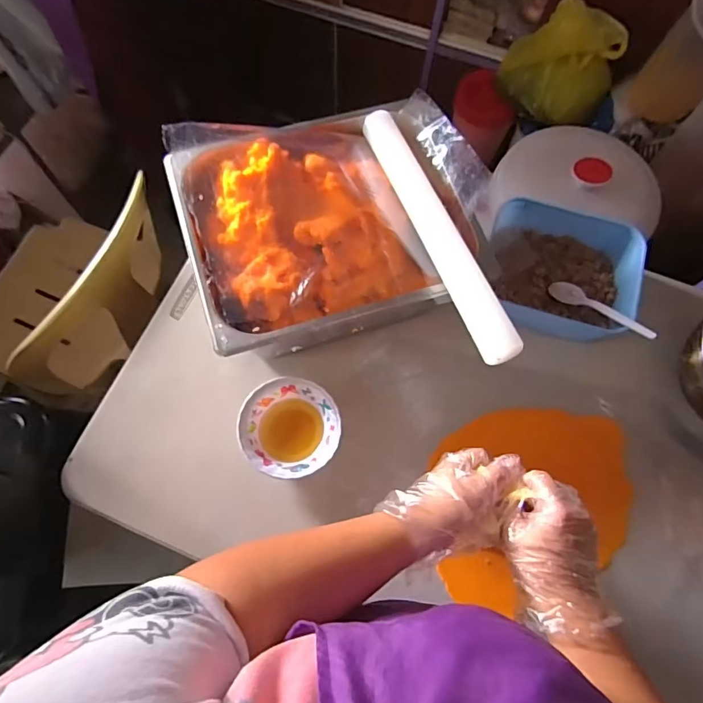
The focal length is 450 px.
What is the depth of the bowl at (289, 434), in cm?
57.5
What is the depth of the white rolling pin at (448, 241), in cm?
50.4
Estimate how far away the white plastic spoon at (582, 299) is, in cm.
58.4
